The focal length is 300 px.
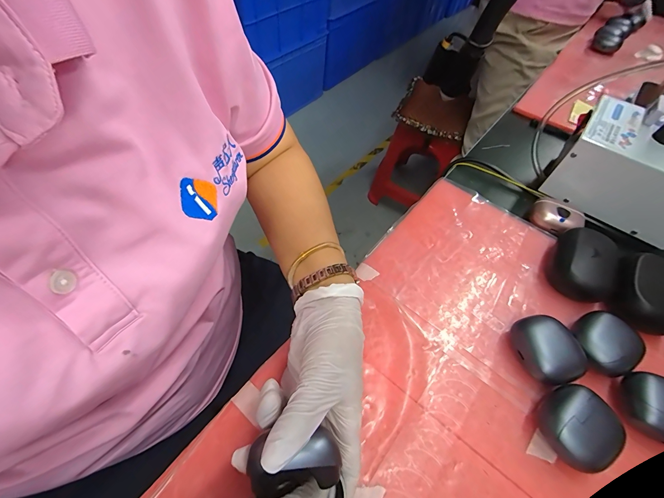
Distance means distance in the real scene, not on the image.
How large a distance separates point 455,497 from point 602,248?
28.1cm

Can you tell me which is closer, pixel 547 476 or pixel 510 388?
pixel 547 476

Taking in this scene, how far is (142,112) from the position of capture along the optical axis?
0.17 metres

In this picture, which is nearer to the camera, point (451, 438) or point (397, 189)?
point (451, 438)

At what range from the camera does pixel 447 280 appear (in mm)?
326

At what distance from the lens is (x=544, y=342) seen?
0.867 feet

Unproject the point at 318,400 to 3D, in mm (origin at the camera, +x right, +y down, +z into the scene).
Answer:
(-9, 94, 188)

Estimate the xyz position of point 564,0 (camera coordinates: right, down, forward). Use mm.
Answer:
(517, -552, 677)

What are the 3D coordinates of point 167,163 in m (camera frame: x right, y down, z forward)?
(-0.099, -0.051, 0.183)

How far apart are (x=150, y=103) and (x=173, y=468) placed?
9.72 inches

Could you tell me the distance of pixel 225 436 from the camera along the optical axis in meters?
0.23

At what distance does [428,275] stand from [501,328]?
0.09m

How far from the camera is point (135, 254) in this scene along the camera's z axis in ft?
0.58

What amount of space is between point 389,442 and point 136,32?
1.031ft

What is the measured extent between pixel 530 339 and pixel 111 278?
0.32m

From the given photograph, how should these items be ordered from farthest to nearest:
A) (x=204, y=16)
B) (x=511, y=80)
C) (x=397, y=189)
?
(x=397, y=189) → (x=511, y=80) → (x=204, y=16)

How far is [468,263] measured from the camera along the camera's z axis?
34.1 cm

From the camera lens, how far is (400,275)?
1.070 ft

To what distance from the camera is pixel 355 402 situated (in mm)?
213

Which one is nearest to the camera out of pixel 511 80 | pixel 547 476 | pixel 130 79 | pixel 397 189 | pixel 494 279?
pixel 130 79

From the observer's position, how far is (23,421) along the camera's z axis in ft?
0.48

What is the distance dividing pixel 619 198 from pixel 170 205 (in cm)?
46.7

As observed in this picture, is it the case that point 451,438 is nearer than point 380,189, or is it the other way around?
point 451,438
